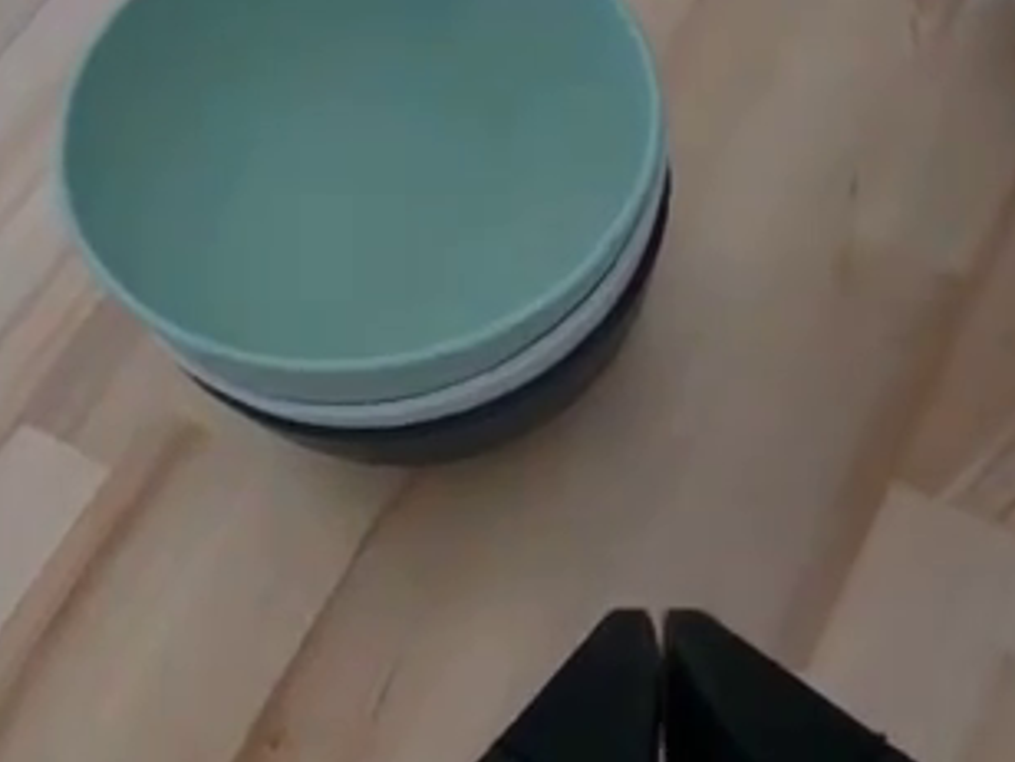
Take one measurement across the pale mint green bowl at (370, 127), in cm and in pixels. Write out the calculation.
Actual size: about 15.2 cm
Edge pixels: (64, 150), (660, 150)
Apparent size = 660 - 64 = 596 px
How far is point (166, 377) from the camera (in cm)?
37.4
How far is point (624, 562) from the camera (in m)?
0.33
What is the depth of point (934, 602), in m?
0.32
